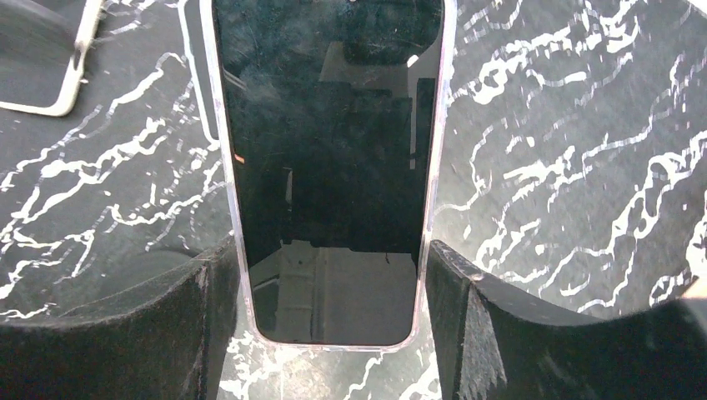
Input: I'm trying to figure out if pixel (232, 255) or pixel (603, 267) is closer to the camera. Which?
Output: pixel (232, 255)
Input: What's the camera depth reading for pixel (228, 67)? A rough figure will do.
Output: 11 centimeters
Input: How far off is pixel (70, 99) from whoever took this picture? A rough figure will do.
Output: 32 centimeters
Input: need distance pixel (603, 267) to pixel (283, 29)
A rough figure will do.
Output: 30 centimeters
Input: From the camera, how far is pixel (283, 29)? A rough figure will do.
Output: 11 centimeters
Input: What distance is pixel (633, 302) from the camera at? A rough figure will do.
Output: 28 centimeters
Input: What's the camera's distance to pixel (526, 110)? A rough figure will do.
Output: 31 centimeters
Input: How far is pixel (633, 302) away from pixel (232, 255)? A rough figure will do.
Output: 31 centimeters
